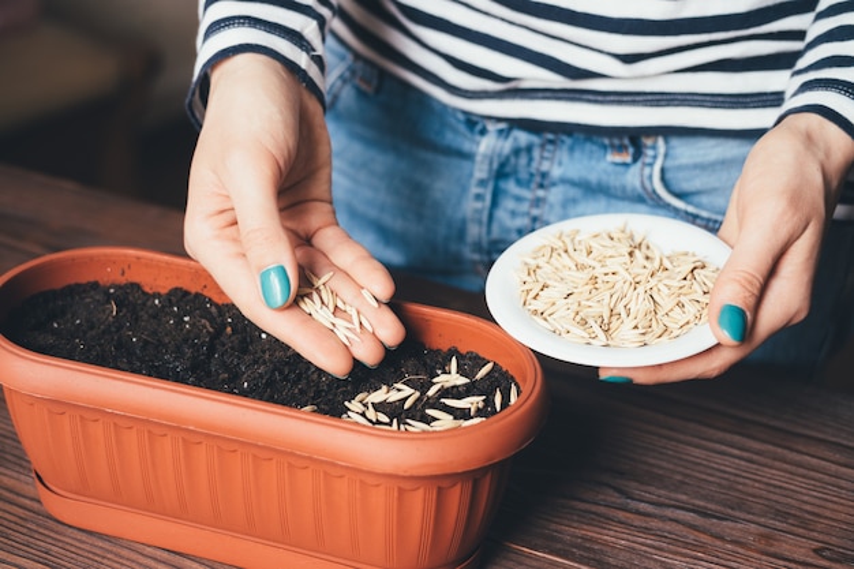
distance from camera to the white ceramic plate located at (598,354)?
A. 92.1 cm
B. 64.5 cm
B
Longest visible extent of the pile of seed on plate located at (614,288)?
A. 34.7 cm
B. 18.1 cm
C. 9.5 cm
C
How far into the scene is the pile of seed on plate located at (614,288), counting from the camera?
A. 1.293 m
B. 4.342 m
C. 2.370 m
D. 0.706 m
D
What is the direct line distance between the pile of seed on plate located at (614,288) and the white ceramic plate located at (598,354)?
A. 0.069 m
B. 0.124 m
A
